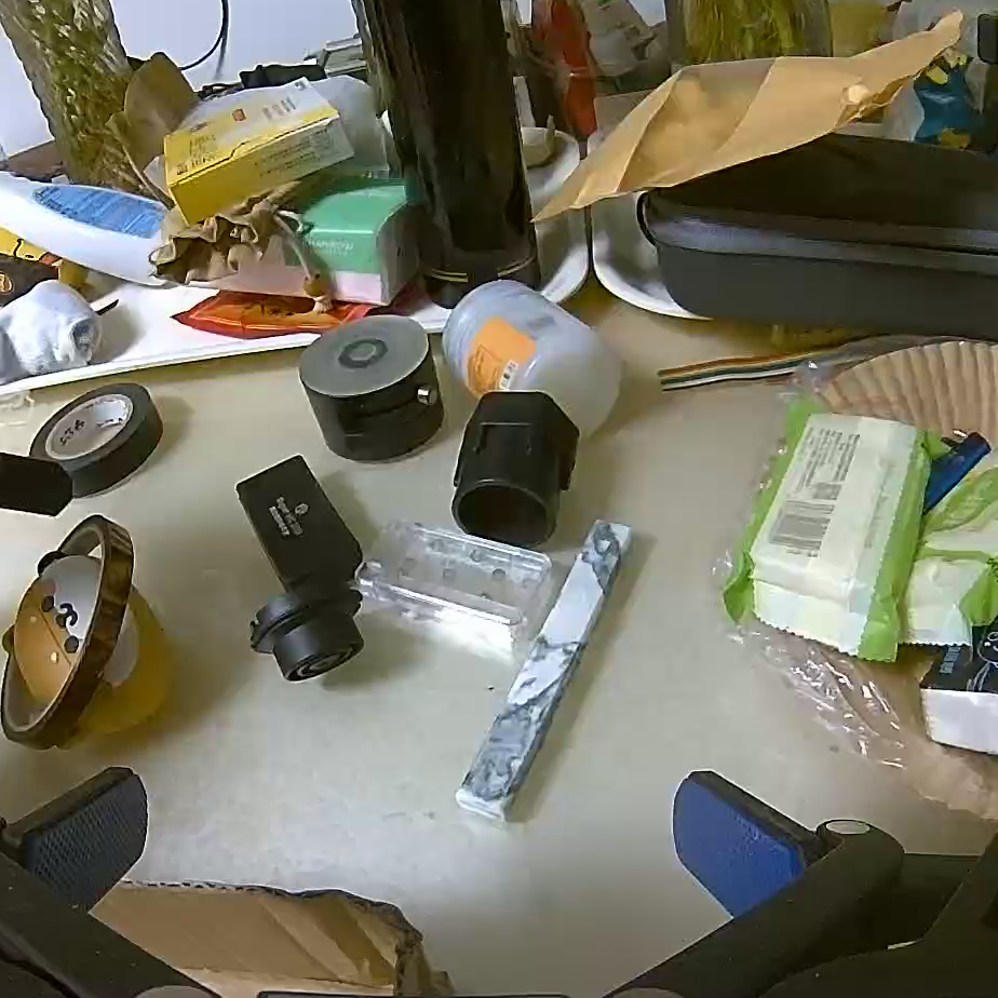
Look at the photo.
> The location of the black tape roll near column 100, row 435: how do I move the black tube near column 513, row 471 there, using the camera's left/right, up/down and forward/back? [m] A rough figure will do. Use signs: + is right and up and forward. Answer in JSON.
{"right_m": -0.20, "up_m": 0.04, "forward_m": 0.12}
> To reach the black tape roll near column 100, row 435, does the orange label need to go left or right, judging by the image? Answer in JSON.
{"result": "left"}
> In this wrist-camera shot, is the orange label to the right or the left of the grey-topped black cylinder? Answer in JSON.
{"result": "right"}
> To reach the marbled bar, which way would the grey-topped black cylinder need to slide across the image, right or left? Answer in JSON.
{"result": "right"}
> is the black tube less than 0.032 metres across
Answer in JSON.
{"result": false}
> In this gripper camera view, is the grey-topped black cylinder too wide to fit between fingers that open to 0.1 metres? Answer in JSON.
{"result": false}
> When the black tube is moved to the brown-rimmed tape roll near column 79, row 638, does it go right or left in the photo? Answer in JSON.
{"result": "left"}
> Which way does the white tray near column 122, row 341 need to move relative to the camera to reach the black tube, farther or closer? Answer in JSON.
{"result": "closer"}
